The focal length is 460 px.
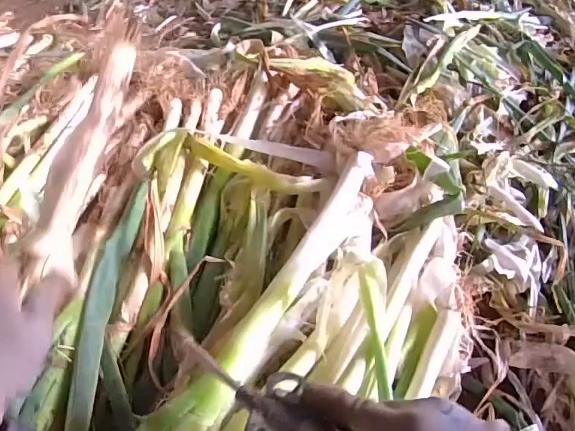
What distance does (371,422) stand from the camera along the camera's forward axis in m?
0.252

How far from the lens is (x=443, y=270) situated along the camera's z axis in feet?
1.514

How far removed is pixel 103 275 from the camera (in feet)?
1.526

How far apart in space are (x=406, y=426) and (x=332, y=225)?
26.5cm

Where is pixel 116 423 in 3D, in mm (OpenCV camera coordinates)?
(-154, 193, 374)

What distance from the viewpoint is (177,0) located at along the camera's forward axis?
154.5 centimetres

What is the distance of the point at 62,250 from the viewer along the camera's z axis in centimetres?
31.4

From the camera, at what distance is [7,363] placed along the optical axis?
241mm

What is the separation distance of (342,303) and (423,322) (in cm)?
8.8

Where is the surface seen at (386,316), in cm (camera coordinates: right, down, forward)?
(9.5, 8.9, 41.9)

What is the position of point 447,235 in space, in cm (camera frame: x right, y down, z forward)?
(19.1, 1.6, 52.5)

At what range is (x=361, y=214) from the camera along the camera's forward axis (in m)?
0.521

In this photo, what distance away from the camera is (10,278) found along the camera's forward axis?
282mm

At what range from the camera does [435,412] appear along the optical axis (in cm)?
24.5
